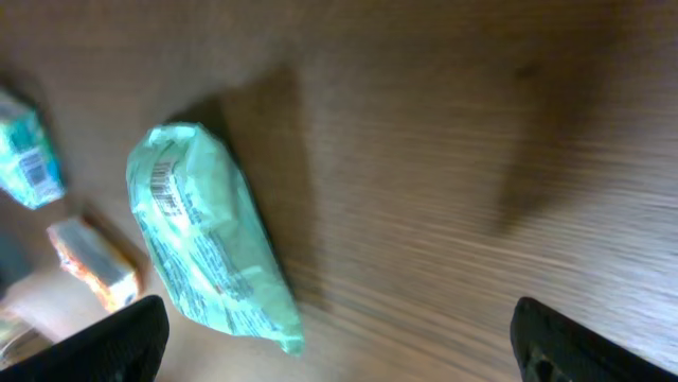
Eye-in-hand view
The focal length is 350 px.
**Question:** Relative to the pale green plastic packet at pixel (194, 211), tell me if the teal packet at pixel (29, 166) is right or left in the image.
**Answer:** Left

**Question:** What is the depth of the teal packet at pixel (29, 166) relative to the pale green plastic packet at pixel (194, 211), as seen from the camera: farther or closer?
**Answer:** Farther

